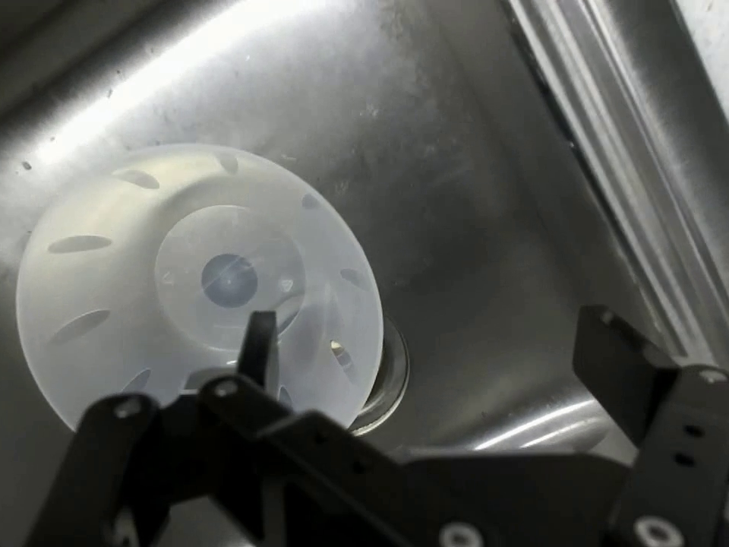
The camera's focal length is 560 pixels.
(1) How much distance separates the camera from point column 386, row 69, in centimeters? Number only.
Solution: 29.2
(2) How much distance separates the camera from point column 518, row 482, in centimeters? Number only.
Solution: 9.4
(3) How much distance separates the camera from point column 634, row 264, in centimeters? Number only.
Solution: 26.1
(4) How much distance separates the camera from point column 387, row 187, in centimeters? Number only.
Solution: 31.5
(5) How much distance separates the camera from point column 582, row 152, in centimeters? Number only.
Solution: 24.6
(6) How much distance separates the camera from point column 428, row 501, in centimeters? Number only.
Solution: 7.7
